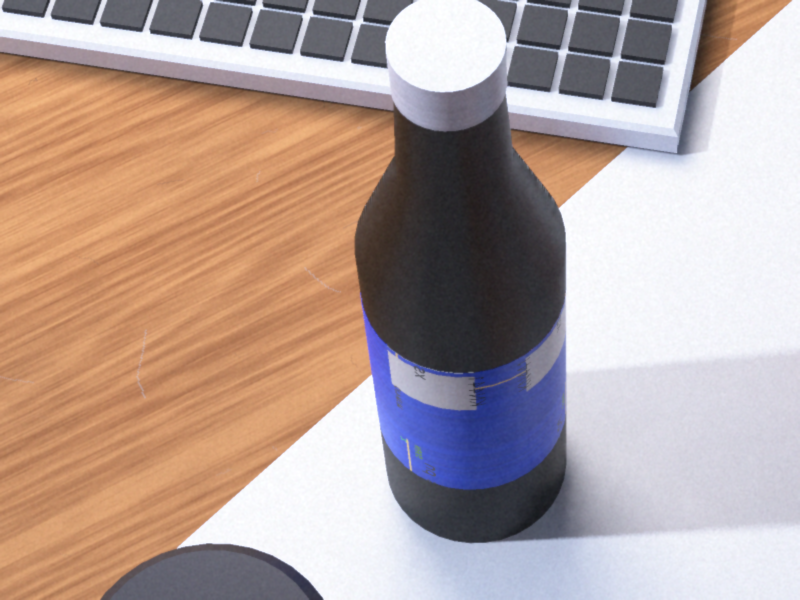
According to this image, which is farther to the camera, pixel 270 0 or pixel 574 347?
pixel 270 0

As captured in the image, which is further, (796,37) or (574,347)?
(796,37)

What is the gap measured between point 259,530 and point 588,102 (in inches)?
7.67

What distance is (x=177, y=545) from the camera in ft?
2.56

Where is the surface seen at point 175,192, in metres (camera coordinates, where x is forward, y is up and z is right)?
(0.851, 0.039, -0.081)

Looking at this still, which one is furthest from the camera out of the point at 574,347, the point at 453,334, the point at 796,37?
the point at 796,37

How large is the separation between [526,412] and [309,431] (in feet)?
0.38

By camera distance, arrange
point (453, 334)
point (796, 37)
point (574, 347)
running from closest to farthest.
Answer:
1. point (453, 334)
2. point (574, 347)
3. point (796, 37)

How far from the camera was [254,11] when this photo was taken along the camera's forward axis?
0.87m

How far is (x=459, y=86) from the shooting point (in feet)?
1.91

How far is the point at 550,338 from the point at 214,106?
23.2 centimetres

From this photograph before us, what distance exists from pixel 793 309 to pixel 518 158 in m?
0.20

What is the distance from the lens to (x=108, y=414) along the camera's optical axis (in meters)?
0.81

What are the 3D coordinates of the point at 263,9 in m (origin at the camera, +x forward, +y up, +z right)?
(0.869, 0.106, -0.050)

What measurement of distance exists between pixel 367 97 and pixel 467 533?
6.97 inches

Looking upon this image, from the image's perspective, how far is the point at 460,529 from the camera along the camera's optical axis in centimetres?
76.5

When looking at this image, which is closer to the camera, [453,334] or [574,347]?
[453,334]

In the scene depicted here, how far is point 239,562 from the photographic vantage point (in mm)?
654

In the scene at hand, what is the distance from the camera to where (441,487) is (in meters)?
0.74

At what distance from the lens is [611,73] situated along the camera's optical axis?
848mm

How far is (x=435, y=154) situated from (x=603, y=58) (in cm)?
25.4

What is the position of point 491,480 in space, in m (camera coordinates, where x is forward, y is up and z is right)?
(0.735, -0.056, 0.028)

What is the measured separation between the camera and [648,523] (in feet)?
2.54
